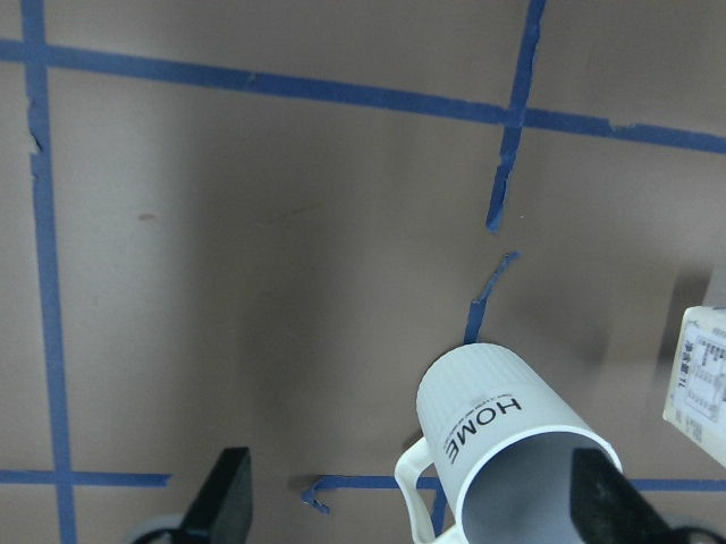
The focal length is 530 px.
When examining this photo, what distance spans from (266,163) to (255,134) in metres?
0.016

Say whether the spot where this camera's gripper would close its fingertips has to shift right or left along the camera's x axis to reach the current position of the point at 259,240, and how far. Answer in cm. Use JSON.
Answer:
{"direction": "left", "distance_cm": 7.1}

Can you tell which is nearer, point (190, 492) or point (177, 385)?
point (177, 385)

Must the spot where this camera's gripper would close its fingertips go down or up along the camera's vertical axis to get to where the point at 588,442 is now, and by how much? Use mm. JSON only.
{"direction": "down", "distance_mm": 25}

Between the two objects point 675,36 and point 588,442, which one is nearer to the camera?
point 588,442

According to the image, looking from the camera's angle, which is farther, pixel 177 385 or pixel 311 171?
pixel 177 385

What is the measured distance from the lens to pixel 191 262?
0.944ft

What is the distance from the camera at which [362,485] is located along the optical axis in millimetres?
348

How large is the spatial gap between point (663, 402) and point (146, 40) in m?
0.381

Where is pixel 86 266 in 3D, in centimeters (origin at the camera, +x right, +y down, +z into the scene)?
(-15.0, -0.4, 28.2)

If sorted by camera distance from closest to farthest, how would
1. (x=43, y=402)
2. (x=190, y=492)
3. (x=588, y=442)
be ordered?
(x=588, y=442) → (x=43, y=402) → (x=190, y=492)

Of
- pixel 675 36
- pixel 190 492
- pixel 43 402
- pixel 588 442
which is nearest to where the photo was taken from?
pixel 588 442

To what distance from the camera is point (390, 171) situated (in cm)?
28.6

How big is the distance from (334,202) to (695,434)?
243 mm

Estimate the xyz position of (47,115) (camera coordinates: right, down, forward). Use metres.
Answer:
(-0.156, -0.078, 0.256)

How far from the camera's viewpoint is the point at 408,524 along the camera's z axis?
0.364 meters

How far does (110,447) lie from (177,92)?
0.212 m

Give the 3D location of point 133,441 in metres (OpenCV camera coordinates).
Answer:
(-0.141, 0.101, 0.318)

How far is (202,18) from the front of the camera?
251mm

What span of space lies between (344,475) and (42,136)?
26.2 cm

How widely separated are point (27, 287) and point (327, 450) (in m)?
0.197

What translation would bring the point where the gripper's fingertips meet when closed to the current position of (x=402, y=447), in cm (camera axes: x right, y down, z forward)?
(1.1, 5.6, 18.3)

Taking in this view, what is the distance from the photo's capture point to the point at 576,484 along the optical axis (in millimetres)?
141

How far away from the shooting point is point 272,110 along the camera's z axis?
26.8 centimetres

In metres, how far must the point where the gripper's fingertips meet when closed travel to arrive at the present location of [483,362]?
0.149

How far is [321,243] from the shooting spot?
0.294 metres

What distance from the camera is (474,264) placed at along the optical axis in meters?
0.309
